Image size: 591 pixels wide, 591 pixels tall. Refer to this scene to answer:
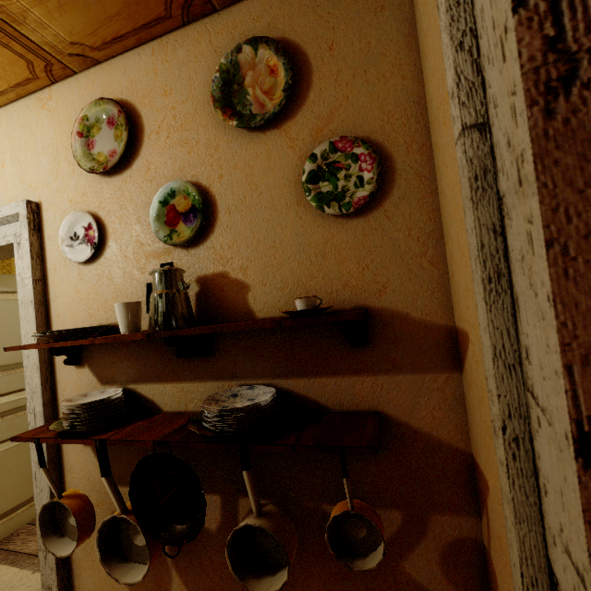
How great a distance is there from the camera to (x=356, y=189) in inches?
44.6

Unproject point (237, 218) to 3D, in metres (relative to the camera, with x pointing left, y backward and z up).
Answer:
(0.25, -1.29, 0.34)

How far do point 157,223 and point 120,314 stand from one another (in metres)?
0.44

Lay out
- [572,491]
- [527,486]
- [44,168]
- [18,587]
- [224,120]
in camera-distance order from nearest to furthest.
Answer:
[572,491] → [527,486] → [224,120] → [44,168] → [18,587]

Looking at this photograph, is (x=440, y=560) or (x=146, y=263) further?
(x=146, y=263)

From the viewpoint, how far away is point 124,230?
1.47m

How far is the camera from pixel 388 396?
1.11m

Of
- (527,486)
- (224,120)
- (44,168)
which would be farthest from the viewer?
(44,168)

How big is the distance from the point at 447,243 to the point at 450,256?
5 cm

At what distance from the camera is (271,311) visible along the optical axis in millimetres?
1245

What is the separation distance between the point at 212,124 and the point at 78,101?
84 centimetres

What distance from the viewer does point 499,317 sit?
0.56 m

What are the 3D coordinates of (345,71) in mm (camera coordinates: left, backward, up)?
(-197, -1155, 875)

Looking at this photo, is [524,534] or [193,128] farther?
[193,128]

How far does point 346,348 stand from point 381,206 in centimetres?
56

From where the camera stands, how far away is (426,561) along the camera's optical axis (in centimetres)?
107

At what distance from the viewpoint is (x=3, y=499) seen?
7.66 ft

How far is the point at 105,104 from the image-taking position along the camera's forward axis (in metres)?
1.45

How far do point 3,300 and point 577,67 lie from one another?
3.54m

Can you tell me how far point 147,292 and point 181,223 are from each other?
35cm

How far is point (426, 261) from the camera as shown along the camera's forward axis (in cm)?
107

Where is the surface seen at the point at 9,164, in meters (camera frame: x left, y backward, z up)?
(1.65, -1.71, 0.75)

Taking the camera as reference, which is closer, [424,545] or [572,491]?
[572,491]
